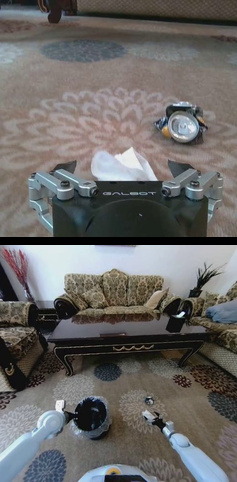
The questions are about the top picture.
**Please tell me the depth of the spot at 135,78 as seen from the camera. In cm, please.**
57.4cm

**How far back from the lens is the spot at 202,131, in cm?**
34.1cm

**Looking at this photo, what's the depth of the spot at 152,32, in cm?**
122.3cm

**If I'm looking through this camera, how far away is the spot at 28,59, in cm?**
68.5cm

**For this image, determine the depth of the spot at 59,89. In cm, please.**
49.5cm

